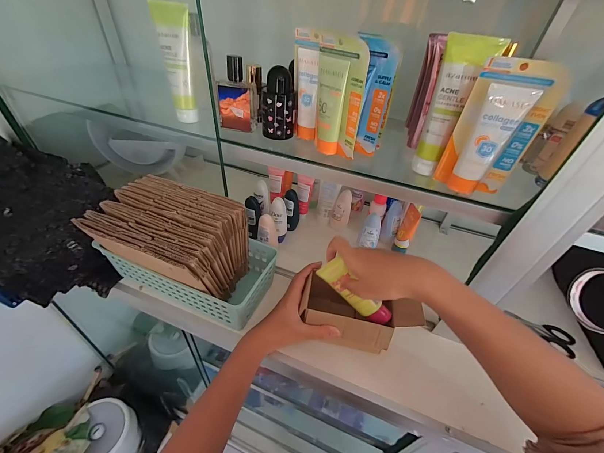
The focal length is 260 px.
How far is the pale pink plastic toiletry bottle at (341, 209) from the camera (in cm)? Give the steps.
Edge pixels: (348, 189), (336, 229)
Physical size ≈ 10.1 cm
Apparent size = sqrt((348 - 336)^2 + (229 - 189)^2) = 42 px
Distance from the camera = focal length * physical size / apparent size = 260 * 10.1 / 42 = 62.5 cm
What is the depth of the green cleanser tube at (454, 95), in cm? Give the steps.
Edge pixels: (495, 37), (414, 172)
Physical size ≈ 20.0 cm
Apparent size = sqrt((495 - 414)^2 + (172 - 37)^2) = 157 px
Distance from the camera = focal length * physical size / apparent size = 260 * 20.0 / 157 = 33.1 cm
